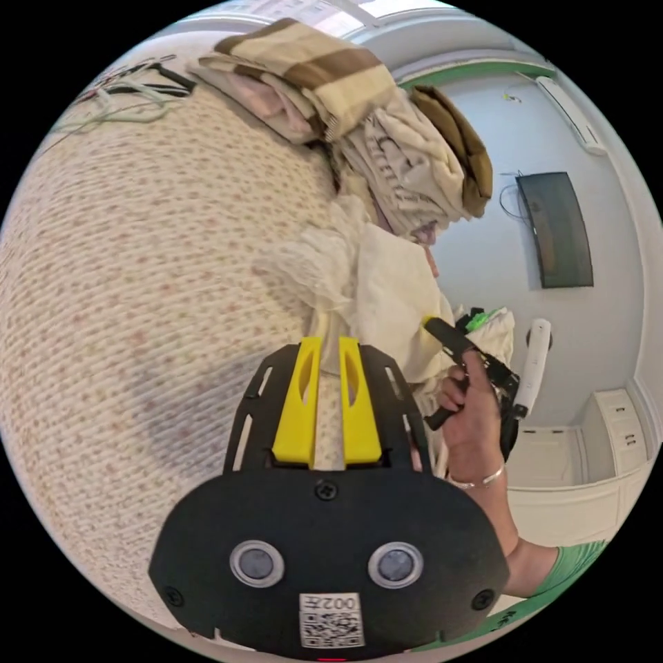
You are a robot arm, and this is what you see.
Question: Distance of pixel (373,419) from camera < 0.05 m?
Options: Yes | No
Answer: No

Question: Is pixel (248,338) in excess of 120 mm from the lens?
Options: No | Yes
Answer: Yes

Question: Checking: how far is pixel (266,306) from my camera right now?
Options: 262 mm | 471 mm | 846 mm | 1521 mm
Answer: 262 mm

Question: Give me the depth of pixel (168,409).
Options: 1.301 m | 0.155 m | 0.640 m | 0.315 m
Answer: 0.155 m

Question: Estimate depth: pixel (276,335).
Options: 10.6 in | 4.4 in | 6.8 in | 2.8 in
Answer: 10.6 in

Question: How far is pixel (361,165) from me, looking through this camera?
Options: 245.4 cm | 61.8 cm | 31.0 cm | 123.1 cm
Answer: 31.0 cm

